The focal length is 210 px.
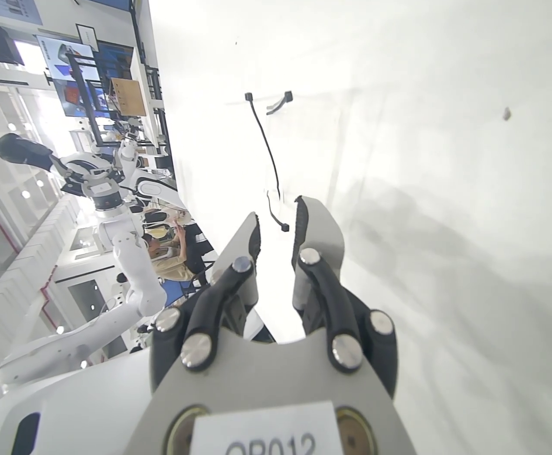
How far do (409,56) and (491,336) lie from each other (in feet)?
0.45

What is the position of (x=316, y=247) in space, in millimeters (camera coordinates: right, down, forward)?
(20, 9, 93)

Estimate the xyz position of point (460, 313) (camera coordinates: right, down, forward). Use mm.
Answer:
(92, 42, 97)

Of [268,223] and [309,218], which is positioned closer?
[309,218]

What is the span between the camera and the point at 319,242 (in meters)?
0.09

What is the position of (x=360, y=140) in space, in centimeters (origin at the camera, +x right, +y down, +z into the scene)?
(5.3, -5.4, 11.7)

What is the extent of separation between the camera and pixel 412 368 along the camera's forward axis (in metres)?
0.12

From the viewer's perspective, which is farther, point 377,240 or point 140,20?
point 140,20

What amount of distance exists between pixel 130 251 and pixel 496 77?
2.405 ft

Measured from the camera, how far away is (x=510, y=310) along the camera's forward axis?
82mm

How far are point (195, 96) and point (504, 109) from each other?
411 mm

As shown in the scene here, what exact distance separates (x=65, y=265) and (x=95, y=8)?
4.69 metres

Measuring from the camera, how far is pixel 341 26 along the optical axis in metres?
0.11

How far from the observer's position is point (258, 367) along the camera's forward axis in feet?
0.19

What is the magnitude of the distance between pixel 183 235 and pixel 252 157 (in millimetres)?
2157

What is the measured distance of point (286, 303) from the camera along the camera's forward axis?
0.770 ft

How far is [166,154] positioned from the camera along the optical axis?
2749 mm

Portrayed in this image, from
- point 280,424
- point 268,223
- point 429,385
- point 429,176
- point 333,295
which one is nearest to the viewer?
point 280,424

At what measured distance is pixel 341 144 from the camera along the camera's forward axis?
0.423 feet

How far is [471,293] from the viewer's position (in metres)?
0.09

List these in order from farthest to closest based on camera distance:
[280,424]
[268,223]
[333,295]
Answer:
[268,223], [333,295], [280,424]

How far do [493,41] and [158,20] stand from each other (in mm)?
664

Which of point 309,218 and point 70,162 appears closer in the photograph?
point 309,218
